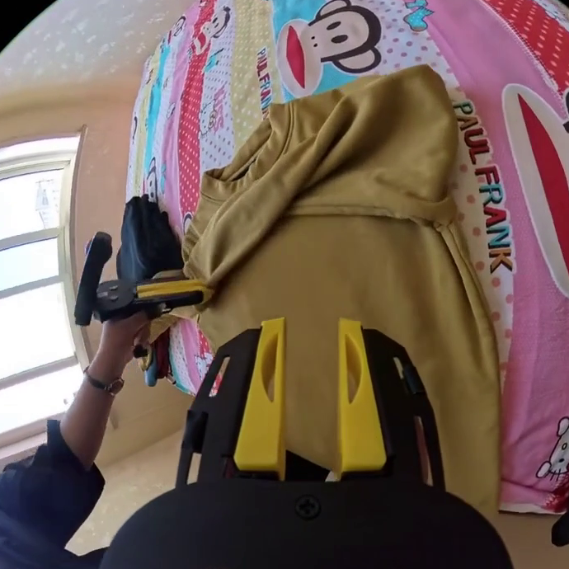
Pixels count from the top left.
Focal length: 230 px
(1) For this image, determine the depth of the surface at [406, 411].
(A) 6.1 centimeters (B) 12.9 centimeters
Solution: A
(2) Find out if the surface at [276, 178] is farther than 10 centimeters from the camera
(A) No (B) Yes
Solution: B
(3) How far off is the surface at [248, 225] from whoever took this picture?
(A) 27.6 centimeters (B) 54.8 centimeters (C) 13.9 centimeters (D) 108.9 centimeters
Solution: A
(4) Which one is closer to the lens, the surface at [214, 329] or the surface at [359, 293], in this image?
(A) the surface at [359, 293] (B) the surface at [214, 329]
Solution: A
